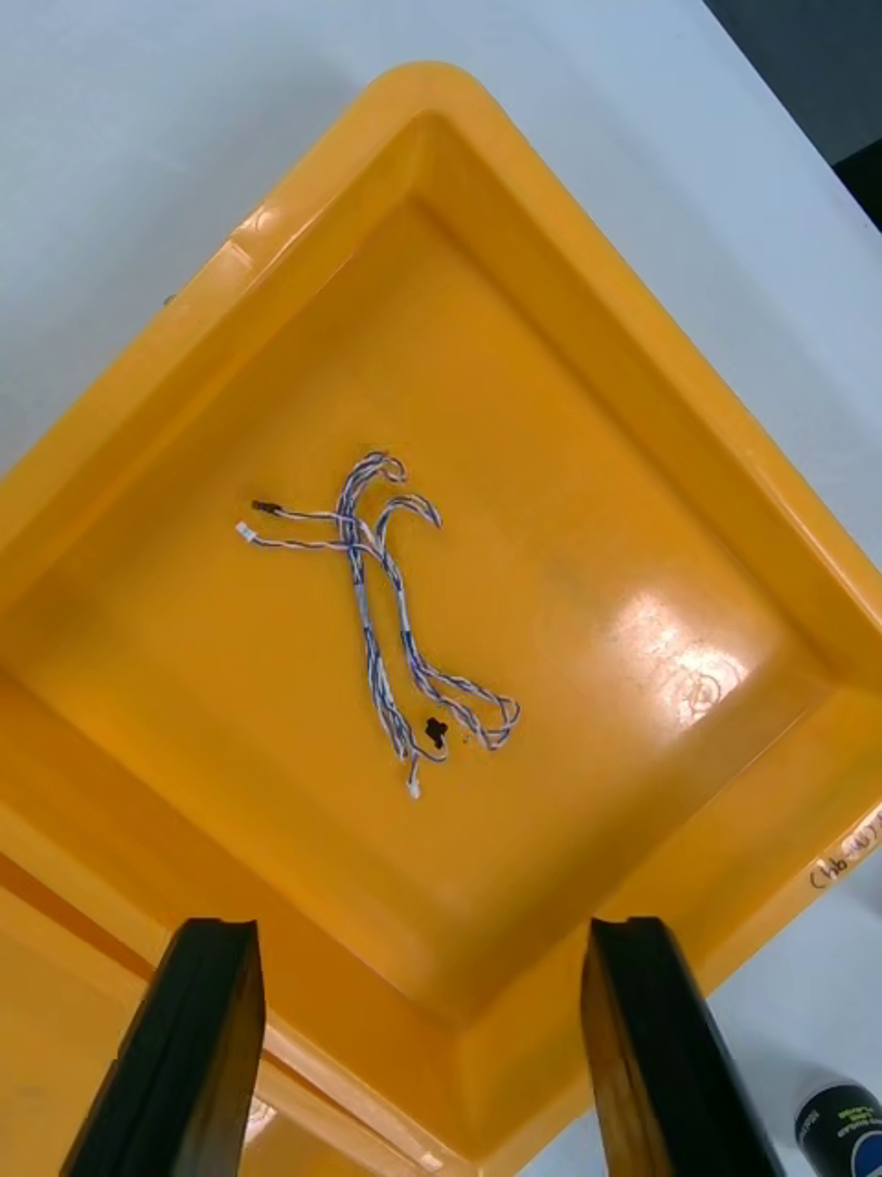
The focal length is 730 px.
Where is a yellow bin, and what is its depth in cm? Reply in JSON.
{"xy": [697, 681], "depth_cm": 35.0}
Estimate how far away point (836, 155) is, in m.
0.36
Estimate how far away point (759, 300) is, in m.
0.32
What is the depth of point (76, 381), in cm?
29.9
